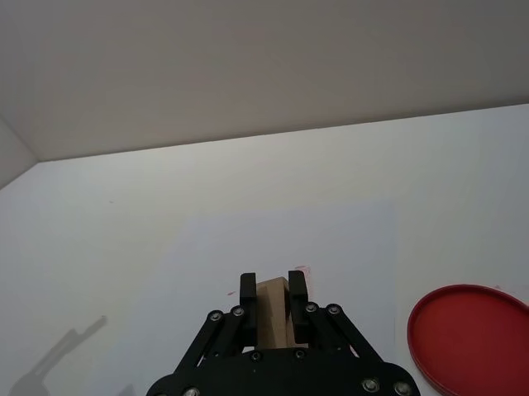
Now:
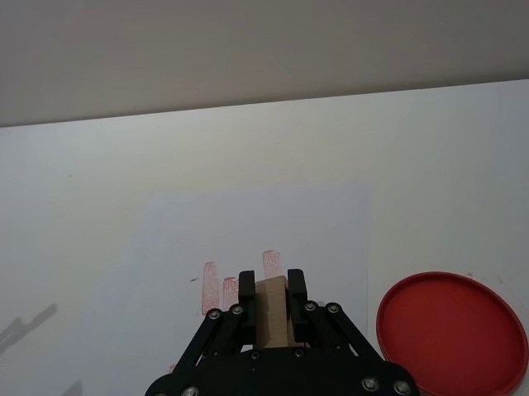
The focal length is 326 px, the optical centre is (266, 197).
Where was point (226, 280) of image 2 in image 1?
hidden
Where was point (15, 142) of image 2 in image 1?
[66, 172]
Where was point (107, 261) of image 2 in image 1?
[151, 278]
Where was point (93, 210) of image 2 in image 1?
[137, 232]
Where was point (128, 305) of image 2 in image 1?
[171, 317]
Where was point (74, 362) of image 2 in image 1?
[123, 369]
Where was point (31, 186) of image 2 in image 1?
[81, 211]
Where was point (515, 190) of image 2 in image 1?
out of view
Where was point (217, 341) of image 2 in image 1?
on the gripper
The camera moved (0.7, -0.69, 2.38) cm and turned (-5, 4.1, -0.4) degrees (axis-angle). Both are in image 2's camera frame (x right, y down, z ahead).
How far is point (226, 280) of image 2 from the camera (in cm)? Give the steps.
Same point in image 1: hidden, so can't triangulate
Depth ≈ 24.1 cm
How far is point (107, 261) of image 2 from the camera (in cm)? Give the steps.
Same point in image 1: (151, 278)
Lens distortion: small
With the camera's turn undone = (151, 278) rotated by (5, -4.1, 0.4) degrees = (126, 249)
Parallax in x = 126 - 107 = 19 px
Pixels from centre = 126 - 266 = -140 px
Depth = (focal length · move right - pixels from centre · move ahead) / parallax = (326 · 0.7 - (-140) · 2.38) / 19 = (228.2 - (-333.2)) / 19 = 561.4 / 19 = 29.5 cm
